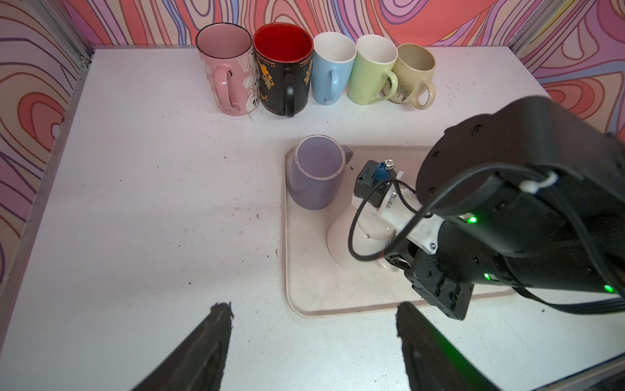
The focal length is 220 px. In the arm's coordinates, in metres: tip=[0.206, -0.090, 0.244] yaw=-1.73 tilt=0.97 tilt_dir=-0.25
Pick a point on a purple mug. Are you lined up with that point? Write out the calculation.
Purple mug: pixel (320, 158)
Spot straight below the gripper: (289, 319)
Error right in the picture ≈ 0.031 m
Error up in the picture ≈ 0.189 m
Picture right, in the arm's axes = (cos(yaw), sin(yaw)) = (cos(-1.73), sin(-1.73)) = (-0.159, -0.987)
Picture up, in the arm's axes = (-sin(yaw), cos(yaw)) = (0.987, -0.159)
Move = error right × picture right + error up × picture up = 0.031 × (-0.159, -0.987) + 0.189 × (0.987, -0.159) = (0.182, -0.061) m
Goal = tip + move = (0.206, -0.090) + (0.182, -0.061) = (0.388, -0.151) m
Length of the move = √(0.182² + (-0.061)²) = 0.192 m
Lined up (within 0.02 m)? 0.192 ≥ 0.02, so no
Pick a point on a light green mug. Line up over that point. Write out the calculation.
Light green mug: pixel (365, 82)
Spot straight below the gripper: (289, 319)
Error right in the picture ≈ 0.128 m
Error up in the picture ≈ 0.386 m
Picture right, in the arm's axes = (cos(yaw), sin(yaw)) = (cos(-1.73), sin(-1.73)) = (-0.159, -0.987)
Picture up, in the arm's axes = (-sin(yaw), cos(yaw)) = (0.987, -0.159)
Move = error right × picture right + error up × picture up = 0.128 × (-0.159, -0.987) + 0.386 × (0.987, -0.159) = (0.361, -0.188) m
Goal = tip + move = (0.206, -0.090) + (0.361, -0.188) = (0.567, -0.278) m
Length of the move = √(0.361² + (-0.188)²) = 0.407 m
Lined up already (within 0.02 m)? 0.407 ≥ 0.02, so no
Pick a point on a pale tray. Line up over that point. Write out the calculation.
Pale tray: pixel (328, 289)
Spot straight below the gripper: (289, 319)
Error right in the picture ≈ 0.056 m
Error up in the picture ≈ 0.036 m
Picture right, in the arm's axes = (cos(yaw), sin(yaw)) = (cos(-1.73), sin(-1.73)) = (-0.159, -0.987)
Picture up, in the arm's axes = (-sin(yaw), cos(yaw)) = (0.987, -0.159)
Move = error right × picture right + error up × picture up = 0.056 × (-0.159, -0.987) + 0.036 × (0.987, -0.159) = (0.027, -0.061) m
Goal = tip + move = (0.206, -0.090) + (0.027, -0.061) = (0.233, -0.151) m
Length of the move = √(0.027² + (-0.061)²) = 0.067 m
Lined up already (within 0.02 m)? 0.067 ≥ 0.02, so no
